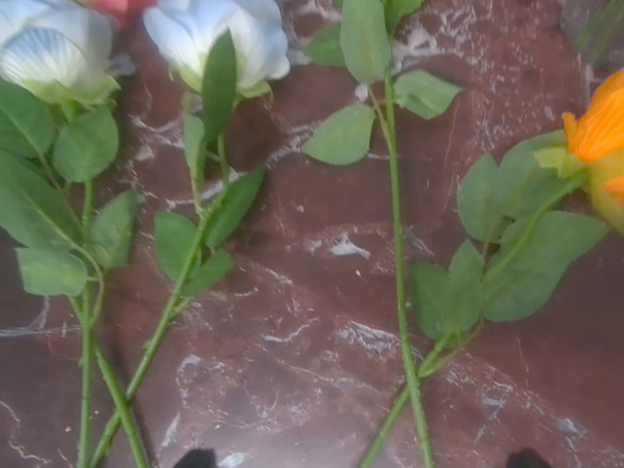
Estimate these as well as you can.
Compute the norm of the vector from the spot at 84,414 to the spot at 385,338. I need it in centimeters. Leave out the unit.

19.3

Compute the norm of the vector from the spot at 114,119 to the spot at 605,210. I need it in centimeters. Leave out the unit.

32.3

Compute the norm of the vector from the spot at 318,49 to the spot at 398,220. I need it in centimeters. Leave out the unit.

13.7

